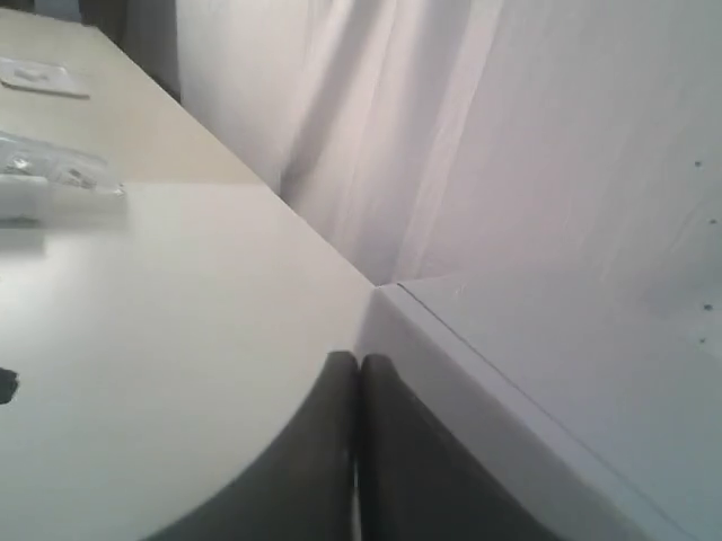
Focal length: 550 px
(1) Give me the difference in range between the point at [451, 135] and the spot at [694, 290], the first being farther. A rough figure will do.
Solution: Around 23 cm
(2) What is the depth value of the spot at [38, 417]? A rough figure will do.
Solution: Around 58 cm
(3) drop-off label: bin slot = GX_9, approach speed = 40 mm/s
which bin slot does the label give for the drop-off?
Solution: the label gives the bin slot as GX_9.
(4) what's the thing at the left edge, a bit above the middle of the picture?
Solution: it looks like something clear and shiny, maybe plastic, lying on the pale surface.
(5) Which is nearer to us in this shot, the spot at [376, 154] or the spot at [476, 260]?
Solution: The spot at [476, 260]
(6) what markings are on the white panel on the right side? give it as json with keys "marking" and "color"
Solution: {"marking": "small dots", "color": "dark"}
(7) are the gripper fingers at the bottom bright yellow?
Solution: no, they're dark, nearly black
